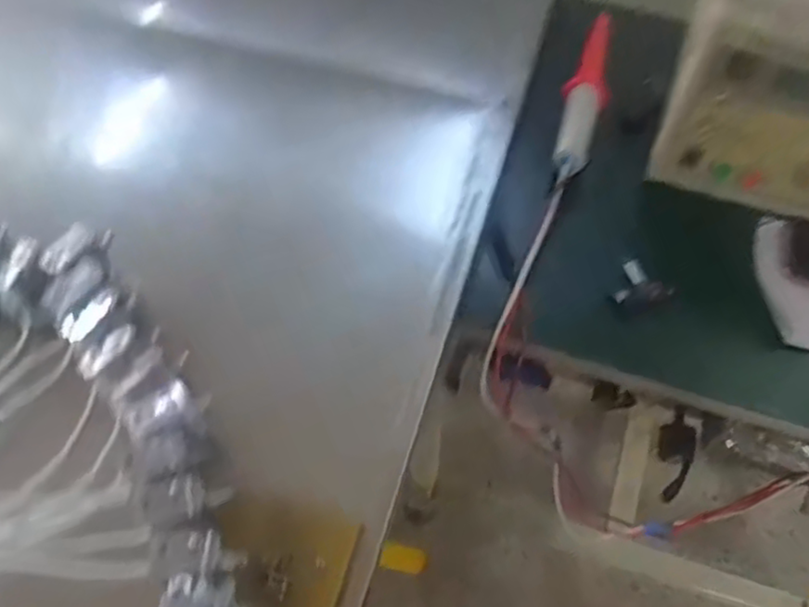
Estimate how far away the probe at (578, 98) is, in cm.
71.3
